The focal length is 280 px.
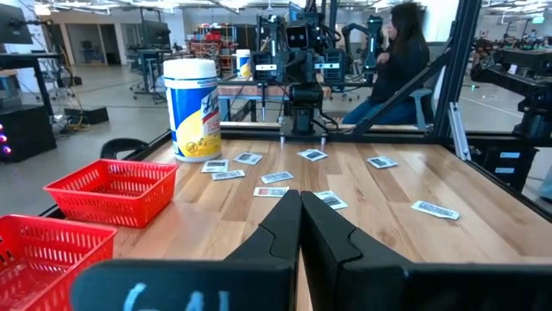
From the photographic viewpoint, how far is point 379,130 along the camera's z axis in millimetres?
764

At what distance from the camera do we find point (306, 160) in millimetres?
631

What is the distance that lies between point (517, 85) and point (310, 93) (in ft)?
1.883

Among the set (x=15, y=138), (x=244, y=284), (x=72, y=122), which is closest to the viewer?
(x=244, y=284)

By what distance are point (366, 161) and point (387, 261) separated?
1.931 ft

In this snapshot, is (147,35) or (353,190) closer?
(353,190)

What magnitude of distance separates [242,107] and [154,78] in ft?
10.439

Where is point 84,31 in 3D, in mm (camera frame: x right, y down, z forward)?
(-3152, -2063, 4488)

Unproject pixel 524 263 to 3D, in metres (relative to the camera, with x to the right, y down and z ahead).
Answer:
(0.299, 0.127, 0.335)

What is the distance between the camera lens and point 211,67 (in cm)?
60.3

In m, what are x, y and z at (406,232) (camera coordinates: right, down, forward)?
(0.180, 0.103, 0.388)

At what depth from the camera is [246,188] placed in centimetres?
51.1

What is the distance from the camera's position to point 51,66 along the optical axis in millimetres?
3609

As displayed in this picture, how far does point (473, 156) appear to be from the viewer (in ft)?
2.442

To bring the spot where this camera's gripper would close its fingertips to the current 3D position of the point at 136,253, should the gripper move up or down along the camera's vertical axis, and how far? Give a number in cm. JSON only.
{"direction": "down", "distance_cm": 10.1}

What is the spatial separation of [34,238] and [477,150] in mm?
921

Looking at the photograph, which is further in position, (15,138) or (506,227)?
(15,138)

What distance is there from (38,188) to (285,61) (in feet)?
8.639

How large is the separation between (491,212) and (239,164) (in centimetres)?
46.2

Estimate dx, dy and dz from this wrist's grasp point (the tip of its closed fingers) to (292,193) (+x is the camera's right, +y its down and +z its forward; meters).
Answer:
(-0.005, -0.006, -0.005)

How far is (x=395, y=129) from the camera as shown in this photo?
774 millimetres

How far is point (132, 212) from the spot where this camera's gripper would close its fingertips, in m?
0.356

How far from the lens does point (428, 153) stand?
67.0 centimetres

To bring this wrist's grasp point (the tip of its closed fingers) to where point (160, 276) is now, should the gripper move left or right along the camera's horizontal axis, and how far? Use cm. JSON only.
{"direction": "left", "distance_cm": 2.5}

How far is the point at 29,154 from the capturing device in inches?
111.04

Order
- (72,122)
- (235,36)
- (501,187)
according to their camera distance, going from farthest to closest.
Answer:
(235,36) > (72,122) > (501,187)

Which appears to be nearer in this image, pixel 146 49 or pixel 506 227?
pixel 506 227
